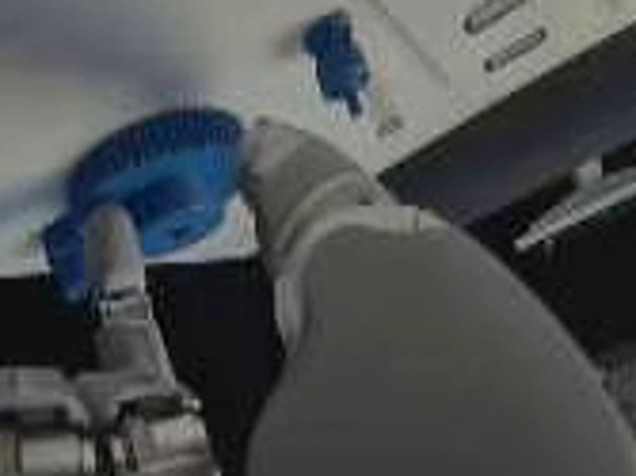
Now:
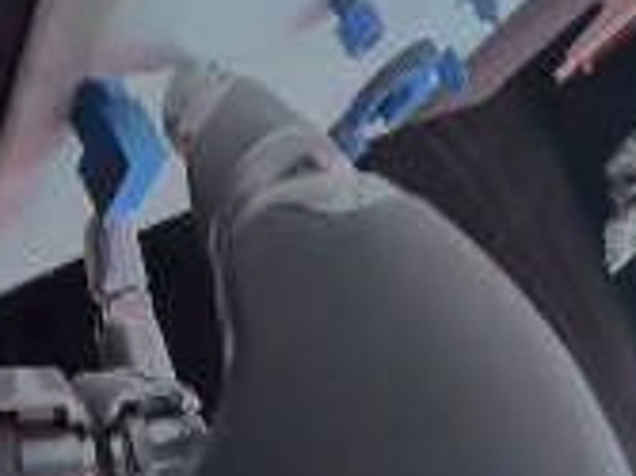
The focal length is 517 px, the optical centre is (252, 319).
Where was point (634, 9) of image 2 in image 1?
[607, 199]
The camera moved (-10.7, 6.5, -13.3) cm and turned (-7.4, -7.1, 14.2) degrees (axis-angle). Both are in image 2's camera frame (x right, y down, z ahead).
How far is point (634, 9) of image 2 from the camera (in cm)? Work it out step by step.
In image 1: (607, 199)
Lens distortion: too large to triangulate
Estimated depth: about 125.0 cm
